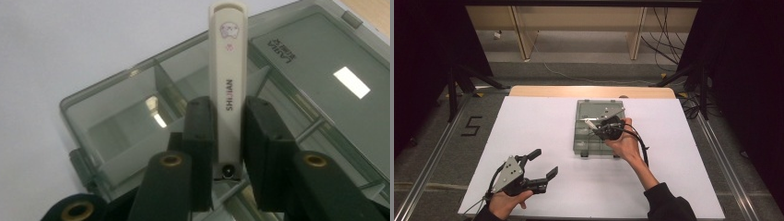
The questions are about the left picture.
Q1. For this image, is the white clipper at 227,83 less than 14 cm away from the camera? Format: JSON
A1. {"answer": true}

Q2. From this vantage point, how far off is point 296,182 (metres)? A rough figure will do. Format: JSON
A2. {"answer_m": 0.06}

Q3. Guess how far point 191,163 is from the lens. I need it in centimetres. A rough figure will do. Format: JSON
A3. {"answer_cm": 7}

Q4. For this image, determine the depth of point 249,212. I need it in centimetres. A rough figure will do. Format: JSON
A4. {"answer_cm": 17}

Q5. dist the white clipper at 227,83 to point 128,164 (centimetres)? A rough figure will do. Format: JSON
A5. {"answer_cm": 9}

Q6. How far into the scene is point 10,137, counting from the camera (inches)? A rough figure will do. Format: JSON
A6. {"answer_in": 7}

